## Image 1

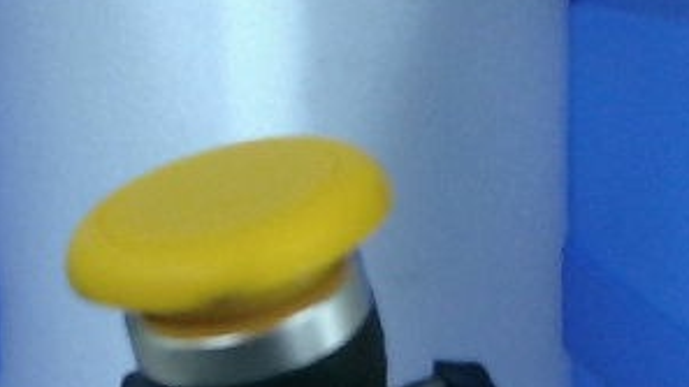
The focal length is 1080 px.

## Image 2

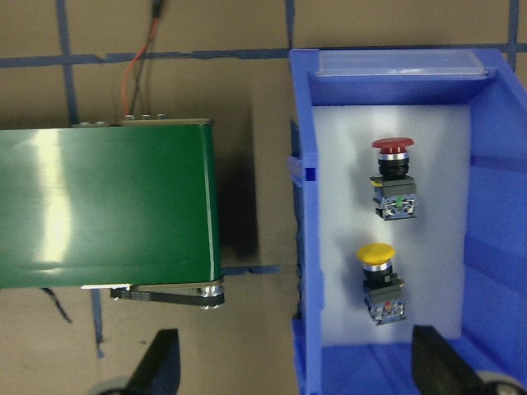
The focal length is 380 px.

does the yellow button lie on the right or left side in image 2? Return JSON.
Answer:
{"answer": "right"}
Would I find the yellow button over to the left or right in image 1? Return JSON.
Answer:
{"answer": "left"}
